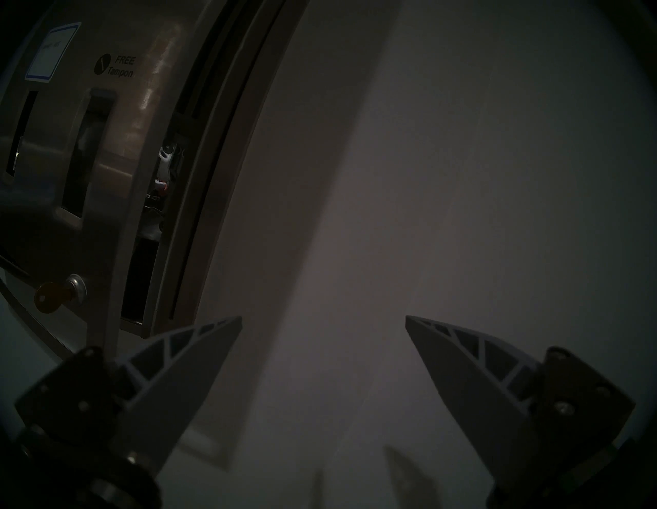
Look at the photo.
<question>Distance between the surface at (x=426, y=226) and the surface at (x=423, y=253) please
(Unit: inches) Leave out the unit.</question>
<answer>1.4</answer>
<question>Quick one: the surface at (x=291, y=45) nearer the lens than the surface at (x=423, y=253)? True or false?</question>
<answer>True.</answer>
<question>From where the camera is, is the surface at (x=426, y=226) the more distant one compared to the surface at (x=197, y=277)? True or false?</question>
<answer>True.</answer>
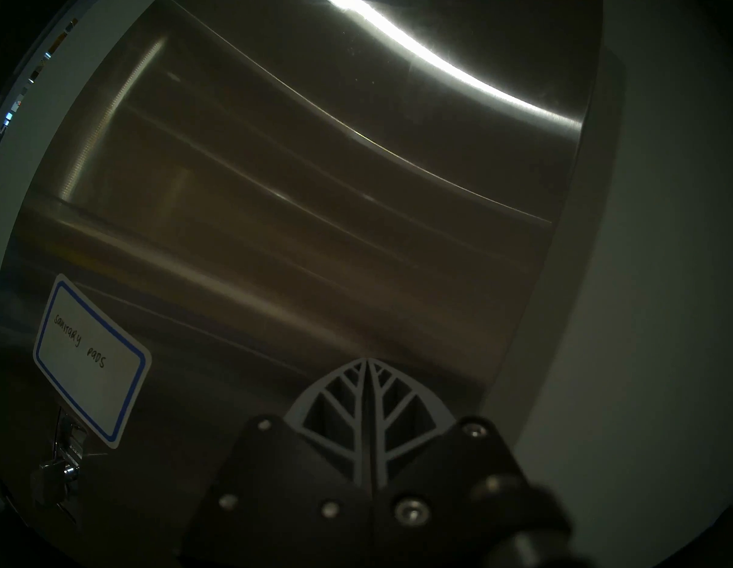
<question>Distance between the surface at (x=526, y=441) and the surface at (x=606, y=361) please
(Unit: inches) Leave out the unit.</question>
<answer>2.8</answer>
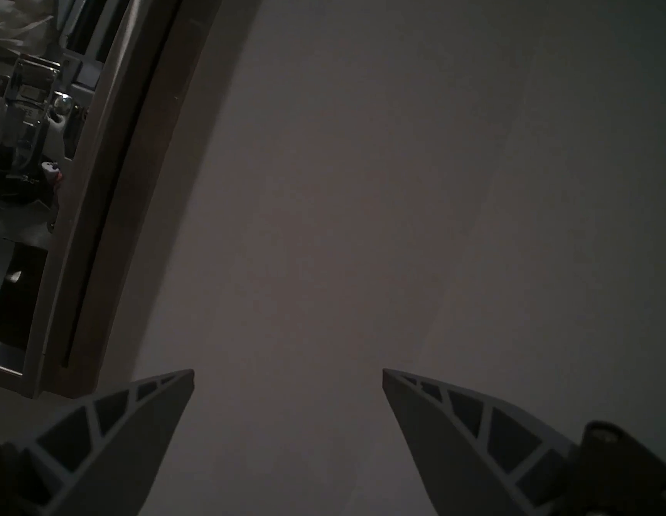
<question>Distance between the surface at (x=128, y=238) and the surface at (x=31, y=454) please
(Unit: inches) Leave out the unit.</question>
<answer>8.1</answer>
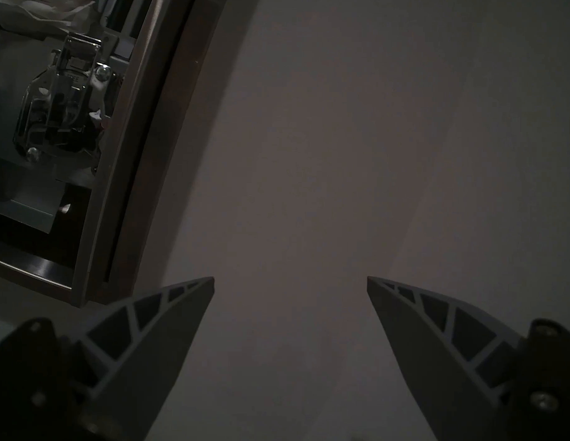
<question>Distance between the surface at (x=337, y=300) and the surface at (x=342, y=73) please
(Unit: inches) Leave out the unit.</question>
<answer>9.2</answer>
